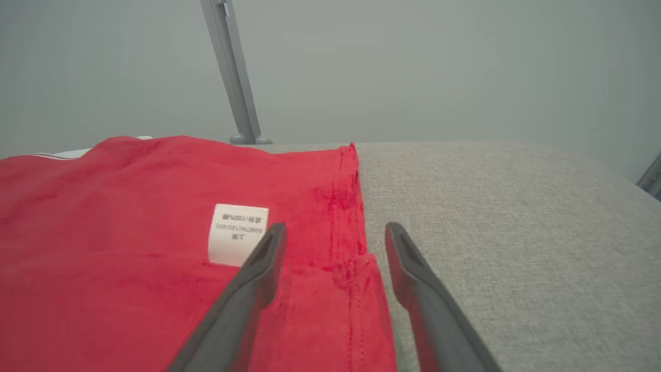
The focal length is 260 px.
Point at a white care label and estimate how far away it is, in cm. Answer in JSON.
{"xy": [237, 231], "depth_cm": 12.0}
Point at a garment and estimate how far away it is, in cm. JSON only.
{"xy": [113, 284], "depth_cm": 12.3}
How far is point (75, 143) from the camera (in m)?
0.61
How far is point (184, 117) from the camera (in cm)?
56.9
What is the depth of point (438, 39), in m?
0.44
